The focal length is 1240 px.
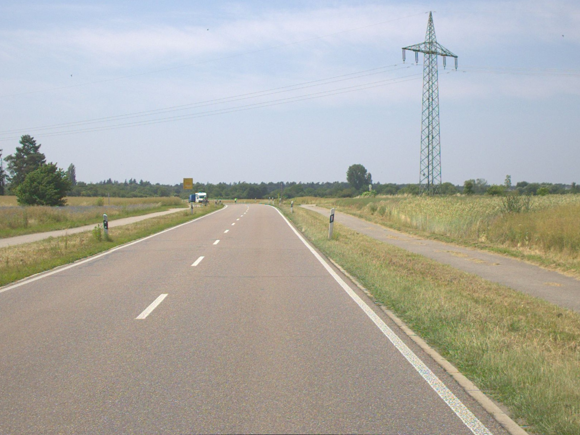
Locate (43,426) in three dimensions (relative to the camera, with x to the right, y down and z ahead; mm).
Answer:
(-1608, 1357, 8103)

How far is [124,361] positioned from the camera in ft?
36.9

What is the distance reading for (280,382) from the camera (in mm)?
10144

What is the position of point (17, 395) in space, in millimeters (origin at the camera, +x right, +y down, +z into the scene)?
(-2043, 1327, 9316)

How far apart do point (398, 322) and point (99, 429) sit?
7.34 metres

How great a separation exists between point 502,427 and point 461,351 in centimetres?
379

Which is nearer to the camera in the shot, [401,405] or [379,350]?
[401,405]

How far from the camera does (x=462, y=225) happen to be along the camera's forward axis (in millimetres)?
54908

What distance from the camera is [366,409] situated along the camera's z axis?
29.3 feet

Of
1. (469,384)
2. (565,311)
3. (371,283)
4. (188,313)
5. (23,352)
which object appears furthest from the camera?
(371,283)

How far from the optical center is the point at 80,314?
15.7m

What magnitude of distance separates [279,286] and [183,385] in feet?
34.1

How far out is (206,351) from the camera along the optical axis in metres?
12.0

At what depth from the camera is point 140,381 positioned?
10.1 meters

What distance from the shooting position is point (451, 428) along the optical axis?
813 centimetres

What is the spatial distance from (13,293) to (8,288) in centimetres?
74

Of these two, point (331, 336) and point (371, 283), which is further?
point (371, 283)

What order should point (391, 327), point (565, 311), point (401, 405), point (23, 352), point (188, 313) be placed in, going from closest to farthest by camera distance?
point (401, 405)
point (23, 352)
point (391, 327)
point (188, 313)
point (565, 311)

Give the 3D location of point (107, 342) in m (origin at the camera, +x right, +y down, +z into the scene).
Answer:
(-1.86, 1.26, 12.64)

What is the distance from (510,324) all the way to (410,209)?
59.5 meters

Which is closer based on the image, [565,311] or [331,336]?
[331,336]

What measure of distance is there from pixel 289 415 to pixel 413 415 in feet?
2.85

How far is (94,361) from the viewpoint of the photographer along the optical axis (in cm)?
1129
